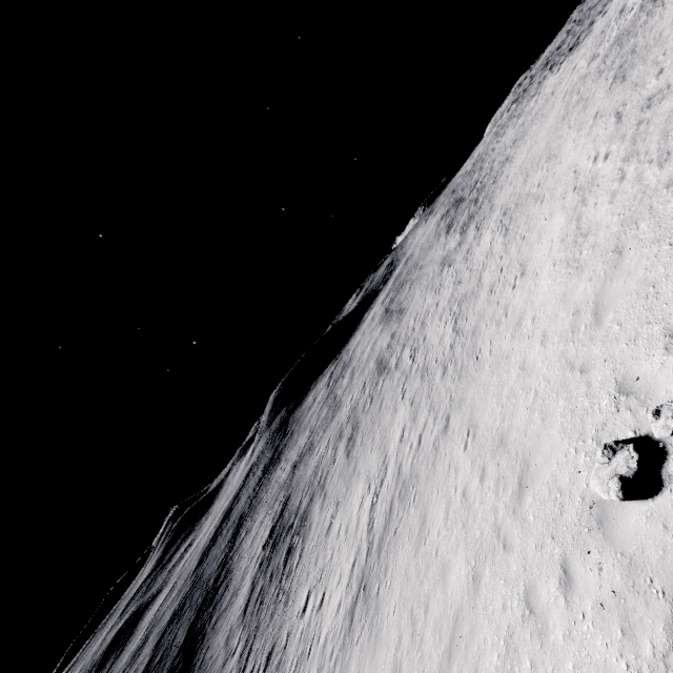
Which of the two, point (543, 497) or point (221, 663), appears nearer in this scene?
point (543, 497)

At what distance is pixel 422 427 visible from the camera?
55.9 feet

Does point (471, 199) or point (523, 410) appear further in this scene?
point (471, 199)

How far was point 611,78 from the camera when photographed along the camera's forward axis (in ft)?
46.3

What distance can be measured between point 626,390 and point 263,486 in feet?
203

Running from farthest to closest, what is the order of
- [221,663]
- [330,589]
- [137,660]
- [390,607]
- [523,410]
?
[137,660]
[221,663]
[330,589]
[390,607]
[523,410]

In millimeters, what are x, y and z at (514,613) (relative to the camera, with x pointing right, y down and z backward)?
(3462, 5381, -6535)

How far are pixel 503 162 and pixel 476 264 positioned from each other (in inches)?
688

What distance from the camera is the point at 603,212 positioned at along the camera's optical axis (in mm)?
9352

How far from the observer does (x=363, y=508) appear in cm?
2052

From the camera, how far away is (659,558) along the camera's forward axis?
14.3 feet

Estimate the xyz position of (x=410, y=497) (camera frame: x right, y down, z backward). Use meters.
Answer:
(3.25, 7.07, -14.73)

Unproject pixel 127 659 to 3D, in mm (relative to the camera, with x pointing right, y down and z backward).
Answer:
(-39235, 60779, -63250)

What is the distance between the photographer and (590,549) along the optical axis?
17.8 feet

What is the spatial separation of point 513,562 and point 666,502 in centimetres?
367

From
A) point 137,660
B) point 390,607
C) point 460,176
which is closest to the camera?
point 390,607

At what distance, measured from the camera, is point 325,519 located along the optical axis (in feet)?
87.7

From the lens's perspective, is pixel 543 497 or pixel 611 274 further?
pixel 611 274

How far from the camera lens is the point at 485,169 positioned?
41500mm

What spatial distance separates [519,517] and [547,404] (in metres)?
2.68

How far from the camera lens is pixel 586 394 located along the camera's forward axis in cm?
693

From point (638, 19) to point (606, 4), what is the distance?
87.4 ft

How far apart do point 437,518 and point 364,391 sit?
77.8ft
